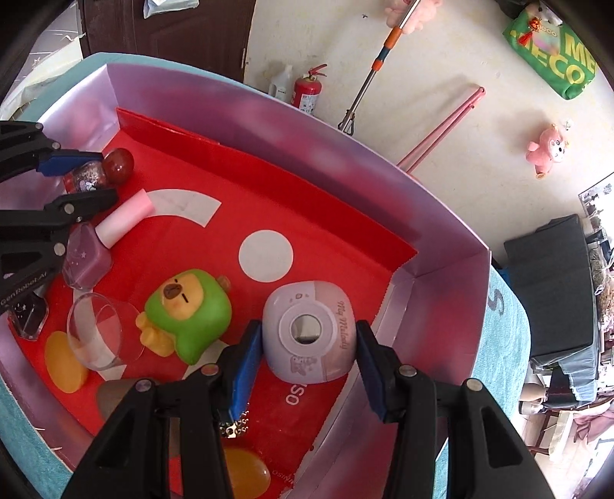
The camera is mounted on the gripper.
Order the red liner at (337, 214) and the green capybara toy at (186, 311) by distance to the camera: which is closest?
the green capybara toy

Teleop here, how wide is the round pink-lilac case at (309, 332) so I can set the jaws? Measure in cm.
roughly 4.2 cm

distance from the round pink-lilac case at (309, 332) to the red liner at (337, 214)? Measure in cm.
roughly 6.8 cm

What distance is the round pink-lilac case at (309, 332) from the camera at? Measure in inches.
roughly 4.0 in

